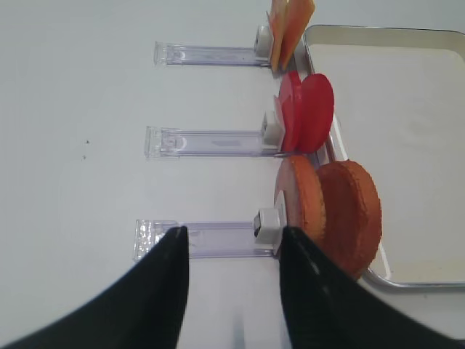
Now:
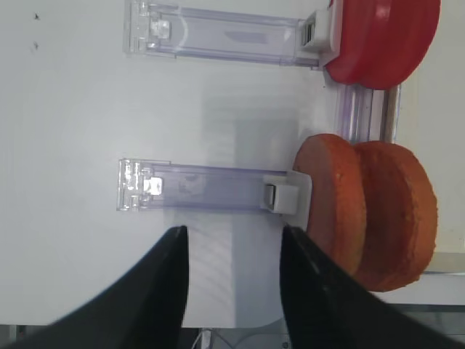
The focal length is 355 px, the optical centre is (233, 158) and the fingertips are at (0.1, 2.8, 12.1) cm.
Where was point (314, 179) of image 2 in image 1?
[285, 192]
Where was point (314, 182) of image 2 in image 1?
[285, 195]
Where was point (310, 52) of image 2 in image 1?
[270, 145]
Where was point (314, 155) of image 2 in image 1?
[282, 175]
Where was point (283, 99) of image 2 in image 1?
[258, 176]
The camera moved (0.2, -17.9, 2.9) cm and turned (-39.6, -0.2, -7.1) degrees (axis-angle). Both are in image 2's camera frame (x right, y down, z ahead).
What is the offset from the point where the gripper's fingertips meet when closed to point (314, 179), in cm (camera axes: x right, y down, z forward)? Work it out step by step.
Same point in image 1: (285, 192)
Lens distortion: small
With the camera's turn undone = (285, 192) rotated by (39.6, 0.2, 7.1) degrees = (309, -73)
Parallax in y = -73 − 179 = -252 px
Pixels from centre = -73 − 158 = -231 px
Depth = (focal length × move down − pixels from centre × move ahead) ÷ parallax = (355 × (-17.9) − (-231) × 2.9) ÷ (-252) = (-6354.5 − (-669.9)) ÷ (-252) = -5684.6 ÷ (-252) = 22.6 cm
Right of the camera = (x − centre x) × depth ÷ focal length = (314 − 233) × 22.6 ÷ 355 = 5.2 cm
Down from the camera = (y − centre y) × depth ÷ focal length = (179 − 158) × 22.6 ÷ 355 = 1.3 cm
Offset = (right, down, depth) − fingertips = (5.2, 1.3, 22.6) − (0.1, 2.8, 12.1) = (5.1, -1.5, 10.5) cm
If I closed now, would that point be between the fingertips? no
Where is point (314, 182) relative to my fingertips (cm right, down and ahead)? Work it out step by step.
Same point in image 1: (285, 195)
Lens distortion: small
With the camera's turn undone = (285, 195) rotated by (39.6, 0.2, 7.1) degrees = (308, -69)
Parallax in y = -69 − 182 = -251 px
Pixels from centre = -69 − 158 = -227 px
Depth = (focal length × move down − pixels from centre × move ahead) ÷ parallax = (355 × (-17.9) − (-227) × 2.9) ÷ (-251) = (-6354.5 − (-658.3)) ÷ (-251) = -5696.2 ÷ (-251) = 22.7 cm
Right of the camera = (x − centre x) × depth ÷ focal length = (314 − 233) × 22.7 ÷ 355 = 5.2 cm
Down from the camera = (y − centre y) × depth ÷ focal length = (182 − 158) × 22.7 ÷ 355 = 1.5 cm
Offset = (right, down, depth) − fingertips = (5.2, 1.5, 22.7) − (0.1, 2.8, 12.1) = (5.1, -1.3, 10.6) cm
If I closed now, would that point be between the fingertips? no
